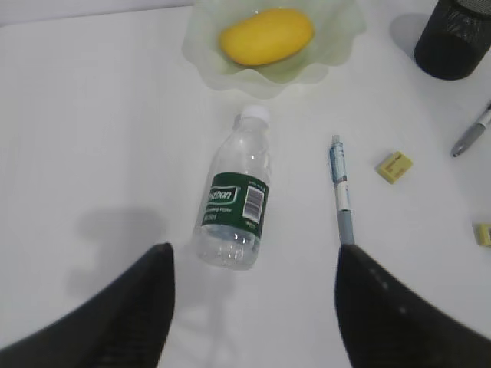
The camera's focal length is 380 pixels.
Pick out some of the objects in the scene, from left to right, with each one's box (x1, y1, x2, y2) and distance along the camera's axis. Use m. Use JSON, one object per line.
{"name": "pale green bowl", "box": [183, 0, 366, 99], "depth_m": 0.485}
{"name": "clear plastic water bottle", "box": [194, 105, 271, 270], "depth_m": 0.334}
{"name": "yellow mango", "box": [219, 8, 315, 66], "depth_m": 0.453}
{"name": "pen", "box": [329, 135, 354, 245], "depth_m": 0.420}
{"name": "small yellow block", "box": [377, 152, 413, 184], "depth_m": 0.407}
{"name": "black cylindrical cup", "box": [414, 0, 491, 80], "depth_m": 0.429}
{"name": "pen", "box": [451, 103, 491, 157], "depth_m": 0.425}
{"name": "small yellow block", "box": [476, 224, 491, 246], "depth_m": 0.372}

